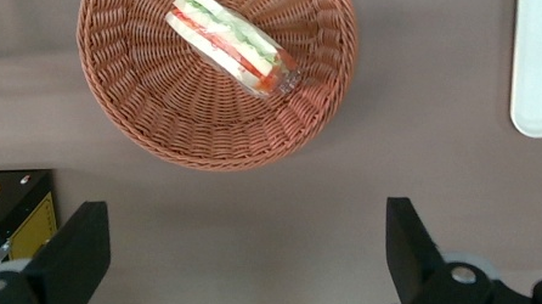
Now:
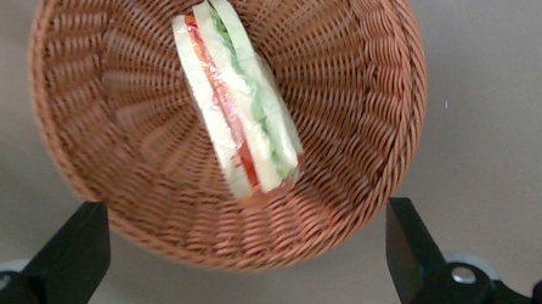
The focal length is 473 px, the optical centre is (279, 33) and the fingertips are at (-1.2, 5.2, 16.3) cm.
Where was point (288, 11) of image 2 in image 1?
out of view
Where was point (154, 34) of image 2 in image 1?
[159, 35]
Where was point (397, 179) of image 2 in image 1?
[354, 38]
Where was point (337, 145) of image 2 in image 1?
[312, 43]
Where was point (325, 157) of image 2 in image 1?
[309, 55]
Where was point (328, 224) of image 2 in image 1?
[329, 91]
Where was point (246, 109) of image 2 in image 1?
[233, 39]
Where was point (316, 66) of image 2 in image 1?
out of view
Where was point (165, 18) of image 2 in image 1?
[161, 21]
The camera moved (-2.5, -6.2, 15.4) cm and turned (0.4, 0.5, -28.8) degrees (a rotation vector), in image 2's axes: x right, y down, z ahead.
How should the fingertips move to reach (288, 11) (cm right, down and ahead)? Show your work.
Match in image 1: out of view, so can't triangulate
Depth ≈ 36.6 cm
Right of the camera = (x − centre x) × depth ÷ focal length = (288 − 279) × 36.6 ÷ 473 = 0.7 cm
Down from the camera = (y − centre y) × depth ÷ focal length = (11 − 33) × 36.6 ÷ 473 = -1.7 cm
Offset = (right, down, depth) − fingertips = (0.7, -1.7, 36.6) − (-1.2, 5.2, 16.3) = (1.9, -6.9, 20.3) cm
If I closed now, would that point be between the fingertips? no
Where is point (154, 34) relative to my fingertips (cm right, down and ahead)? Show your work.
Match in image 1: (159, 35)
Lens distortion: small
With the camera's turn undone = (159, 35) rotated by (-0.4, -0.5, 28.8) degrees = (168, -21)
Parallax in y = -21 − 34 = -55 px
Pixels from centre = -21 − 33 = -54 px
Depth = (focal length × move down − pixels from centre × move ahead) ÷ parallax = (473 × (-6.2) − (-54) × 15.4) ÷ (-55) = (-2932.6 − (-831.6)) ÷ (-55) = -2101 ÷ (-55) = 38.2 cm
Right of the camera = (x − centre x) × depth ÷ focal length = (154 − 279) × 38.2 ÷ 473 = -10.1 cm
Down from the camera = (y − centre y) × depth ÷ focal length = (34 − 33) × 38.2 ÷ 473 = 0.1 cm
Offset = (right, down, depth) − fingertips = (-10.1, 0.1, 38.2) − (-1.2, 5.2, 16.3) = (-8.9, -5.1, 21.9) cm
If I closed now, would that point be between the fingertips? no
